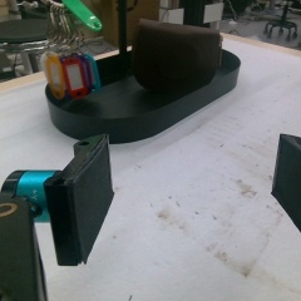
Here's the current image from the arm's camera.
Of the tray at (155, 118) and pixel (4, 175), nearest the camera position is pixel (4, 175).
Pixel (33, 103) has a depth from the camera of 0.346 m.
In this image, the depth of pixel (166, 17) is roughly 2.108 m.
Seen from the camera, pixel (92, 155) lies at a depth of 0.093 m.
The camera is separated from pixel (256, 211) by 0.208 m.
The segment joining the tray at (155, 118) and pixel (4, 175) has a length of 0.145 m.
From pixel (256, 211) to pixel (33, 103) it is 0.286 m.
